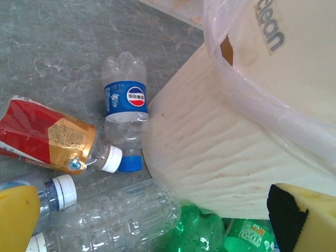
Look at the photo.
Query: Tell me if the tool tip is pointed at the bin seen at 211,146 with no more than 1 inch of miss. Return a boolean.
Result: False
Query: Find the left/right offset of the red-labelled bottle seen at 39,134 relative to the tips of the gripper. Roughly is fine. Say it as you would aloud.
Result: Four inches left
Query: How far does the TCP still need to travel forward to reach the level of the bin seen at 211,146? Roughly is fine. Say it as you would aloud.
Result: Four inches
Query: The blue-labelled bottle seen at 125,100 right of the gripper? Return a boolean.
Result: False
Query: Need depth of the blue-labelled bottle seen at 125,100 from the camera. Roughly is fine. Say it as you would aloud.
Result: Eleven inches
